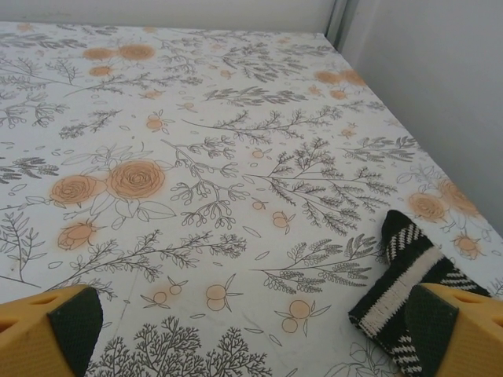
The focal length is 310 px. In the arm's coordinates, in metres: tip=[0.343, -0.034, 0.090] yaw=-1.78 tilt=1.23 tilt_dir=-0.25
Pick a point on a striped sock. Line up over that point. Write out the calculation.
Striped sock: pixel (409, 275)
Where the gripper would land: (237, 369)
Gap right in the picture ≈ 0.097 m
Gap up in the picture ≈ 0.047 m
Picture right, in the arm's axes = (cos(yaw), sin(yaw)) = (cos(-1.78), sin(-1.78)) = (-0.208, -0.978)
Picture up, in the arm's axes = (-sin(yaw), cos(yaw)) = (0.978, -0.208)
Move = gap right × picture right + gap up × picture up = 0.097 × (-0.208, -0.978) + 0.047 × (0.978, -0.208) = (0.026, -0.105) m
Target = tip + move = (0.343, -0.034) + (0.026, -0.105) = (0.369, -0.139) m
Length of the move = √(0.026² + (-0.105)²) = 0.108 m
Lined up to begin with (within 0.02 m)? 0.108 ≥ 0.02, so no
